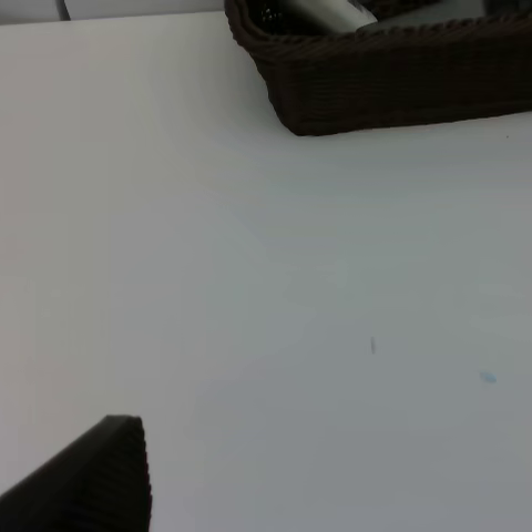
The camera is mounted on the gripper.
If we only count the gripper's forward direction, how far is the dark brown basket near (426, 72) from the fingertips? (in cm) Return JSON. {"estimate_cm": 41}
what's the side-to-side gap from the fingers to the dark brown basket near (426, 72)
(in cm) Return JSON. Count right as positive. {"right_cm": 6}
